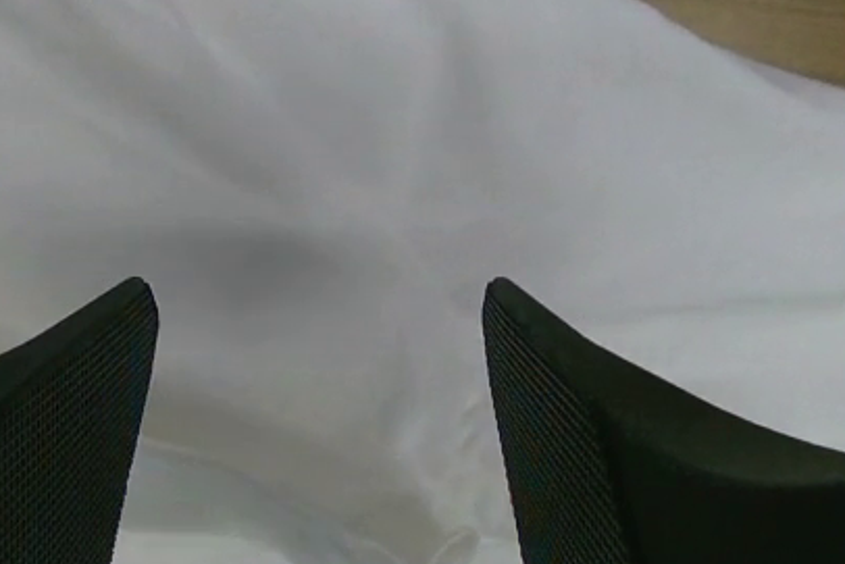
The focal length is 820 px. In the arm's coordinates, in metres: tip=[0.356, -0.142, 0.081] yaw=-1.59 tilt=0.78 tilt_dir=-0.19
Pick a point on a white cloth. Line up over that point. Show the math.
White cloth: pixel (36, 36)
Spot straight below the gripper: (286, 248)
Offset right in the image: about -0.058 m
Offset up in the image: about 0.052 m
Image right, in the arm's axes = (cos(yaw), sin(yaw)) = (cos(-1.59), sin(-1.59)) = (-0.019, -1.000)
Image up, in the arm's axes = (-sin(yaw), cos(yaw)) = (1.000, -0.019)
Move = offset right * image right + offset up * image up = -0.058 * (-0.019, -1.000) + 0.052 * (1.000, -0.019) = (0.053, 0.057) m
Target = tip + move = (0.356, -0.142) + (0.053, 0.057) = (0.409, -0.085) m
Length of the move = sqrt(0.053^2 + 0.057^2) = 0.078 m
Lined up to begin with (within 0.02 m)? 0.078 >= 0.02, so no
